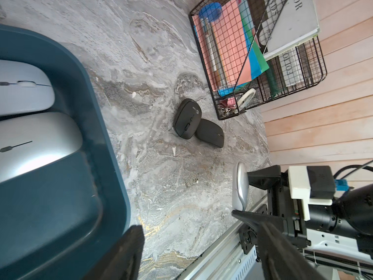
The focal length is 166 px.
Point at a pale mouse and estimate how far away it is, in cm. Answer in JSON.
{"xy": [6, 86], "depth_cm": 17.7}
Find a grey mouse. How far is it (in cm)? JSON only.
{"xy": [19, 147], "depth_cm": 17.7}
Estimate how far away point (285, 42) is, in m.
0.421
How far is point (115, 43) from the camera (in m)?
0.301
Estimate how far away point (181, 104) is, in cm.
38.5
